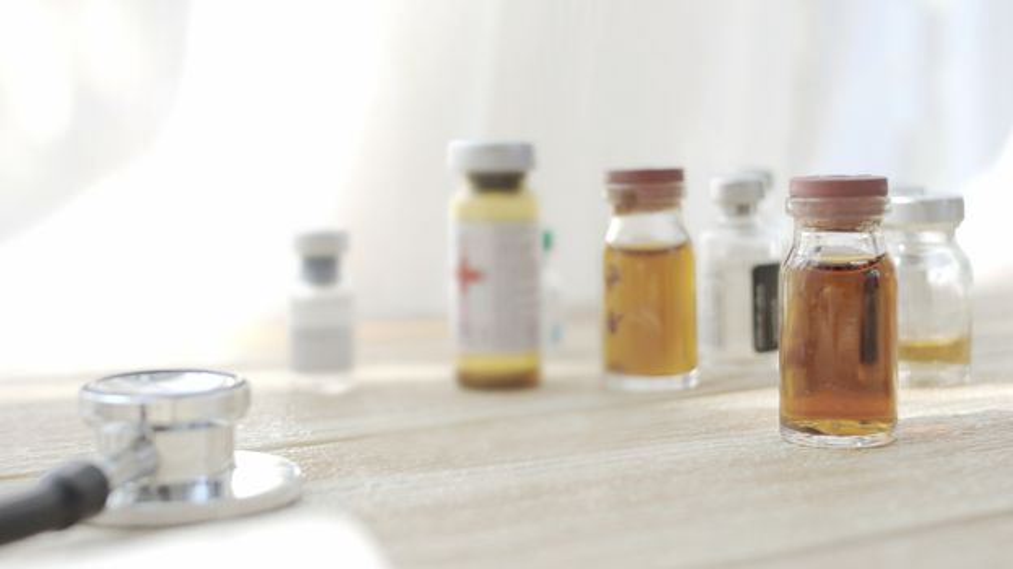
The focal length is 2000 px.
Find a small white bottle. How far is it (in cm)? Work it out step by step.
Position in the image: (739, 278)
Endpoints: (739, 364), (740, 174)
Span in the image = sqrt((740 - 739)^2 + (364 - 174)^2) = 190 px
Physical span ≈ 5.2 cm
Distance = focal length * physical span / span in the image = 2000 * 5.2 / 190 = 54.7 cm
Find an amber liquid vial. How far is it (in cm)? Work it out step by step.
Position in the image: (647, 285)
Endpoints: (646, 169), (651, 389)
Span in the image = sqrt((651 - 646)^2 + (389 - 169)^2) = 220 px
Physical span ≈ 5.7 cm
Distance = focal length * physical span / span in the image = 2000 * 5.7 / 220 = 51.8 cm
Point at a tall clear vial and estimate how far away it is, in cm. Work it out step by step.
Position in the image: (839, 316)
Endpoints: (839, 176), (839, 446)
Span in the image = 446 - 176 = 270 px
Physical span ≈ 5.8 cm
Distance = focal length * physical span / span in the image = 2000 * 5.8 / 270 = 43.0 cm
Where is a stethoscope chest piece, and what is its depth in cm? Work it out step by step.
Position in the image: (181, 449)
Endpoints: (80, 403), (295, 499)
Span in the image = sqrt((295 - 80)^2 + (499 - 403)^2) = 235 px
Physical span ≈ 4.6 cm
Distance = focal length * physical span / span in the image = 2000 * 4.6 / 235 = 39.1 cm
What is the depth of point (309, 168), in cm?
64.1
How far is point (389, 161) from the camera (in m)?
0.651
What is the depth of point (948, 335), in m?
0.509
